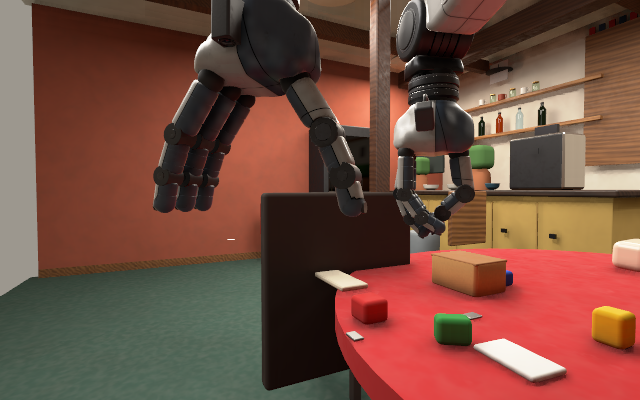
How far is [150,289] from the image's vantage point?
3.298 metres

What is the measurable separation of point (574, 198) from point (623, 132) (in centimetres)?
192.9

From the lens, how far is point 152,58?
4165 mm

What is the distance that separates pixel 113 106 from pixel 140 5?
3.963 feet

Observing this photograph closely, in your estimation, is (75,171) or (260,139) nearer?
(75,171)

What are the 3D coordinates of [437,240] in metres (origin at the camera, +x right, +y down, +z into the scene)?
(1.230, 0.424, 3.412)

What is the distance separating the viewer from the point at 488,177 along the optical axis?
3.432m

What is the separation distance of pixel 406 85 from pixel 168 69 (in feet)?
12.330

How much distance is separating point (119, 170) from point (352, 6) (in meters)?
3.415

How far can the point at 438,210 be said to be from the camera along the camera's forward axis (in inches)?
15.54

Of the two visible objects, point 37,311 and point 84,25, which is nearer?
point 37,311

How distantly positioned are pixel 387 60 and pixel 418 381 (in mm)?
2824

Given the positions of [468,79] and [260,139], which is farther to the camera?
[468,79]

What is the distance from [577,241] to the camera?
8.748ft

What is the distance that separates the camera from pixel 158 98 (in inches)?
165.57

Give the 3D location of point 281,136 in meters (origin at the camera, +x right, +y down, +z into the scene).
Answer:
(-0.582, -0.959, 4.924)

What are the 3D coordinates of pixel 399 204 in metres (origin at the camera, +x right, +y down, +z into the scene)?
(0.101, 0.006, 0.413)

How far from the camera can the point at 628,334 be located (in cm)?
45.5

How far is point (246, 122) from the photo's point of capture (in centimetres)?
469.5

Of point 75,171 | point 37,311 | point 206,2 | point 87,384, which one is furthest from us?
point 75,171

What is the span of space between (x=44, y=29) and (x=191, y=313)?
145.08 inches

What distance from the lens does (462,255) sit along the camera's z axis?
76.5cm

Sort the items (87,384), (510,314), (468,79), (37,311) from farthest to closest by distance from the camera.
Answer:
(468,79), (37,311), (87,384), (510,314)
